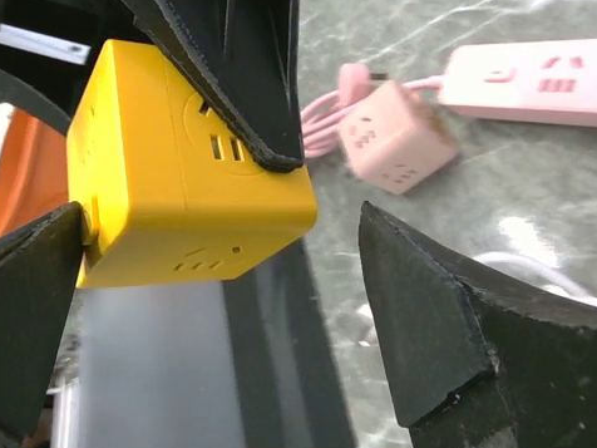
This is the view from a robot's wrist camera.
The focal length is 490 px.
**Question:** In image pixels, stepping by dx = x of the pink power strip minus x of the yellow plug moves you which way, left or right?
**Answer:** right

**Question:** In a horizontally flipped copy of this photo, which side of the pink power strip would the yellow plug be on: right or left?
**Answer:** right

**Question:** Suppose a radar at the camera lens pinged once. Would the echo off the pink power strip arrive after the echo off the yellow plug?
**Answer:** yes

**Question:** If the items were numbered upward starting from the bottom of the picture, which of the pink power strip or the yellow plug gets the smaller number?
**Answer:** the yellow plug

